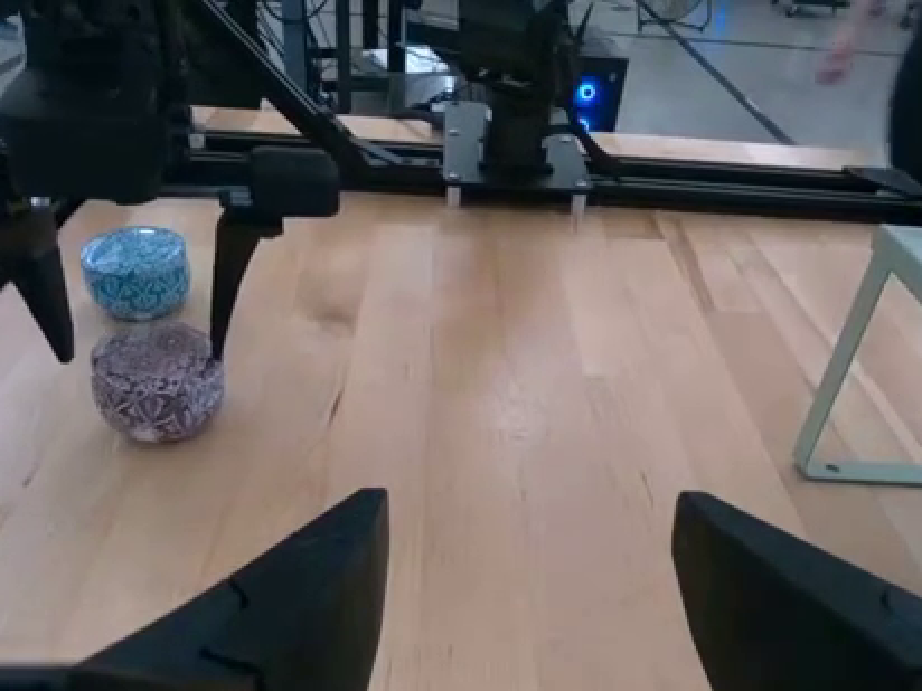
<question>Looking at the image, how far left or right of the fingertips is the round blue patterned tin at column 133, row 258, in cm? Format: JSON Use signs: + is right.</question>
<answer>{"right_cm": -21.7}</answer>
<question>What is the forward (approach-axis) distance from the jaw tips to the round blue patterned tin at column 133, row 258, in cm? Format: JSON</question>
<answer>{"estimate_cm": 34.5}</answer>
